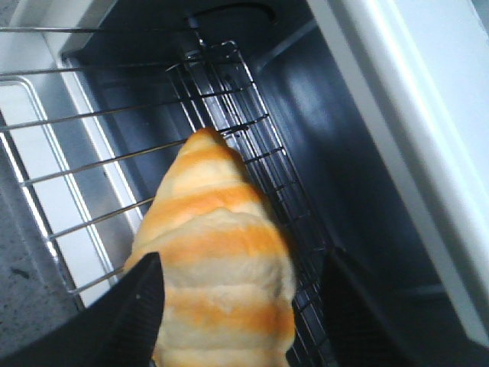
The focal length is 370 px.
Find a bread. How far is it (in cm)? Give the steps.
Location: (215, 232)
Edges: (133, 247), (289, 247)
Apparent size = 289 − 133 = 156 px
Real size ≈ 6.5 cm
Depth = focal length × real size ÷ apparent size = 370 × 6.5 ÷ 156 = 15.4 cm
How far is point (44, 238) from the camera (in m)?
0.145
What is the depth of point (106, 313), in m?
0.080
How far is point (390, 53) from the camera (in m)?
0.100
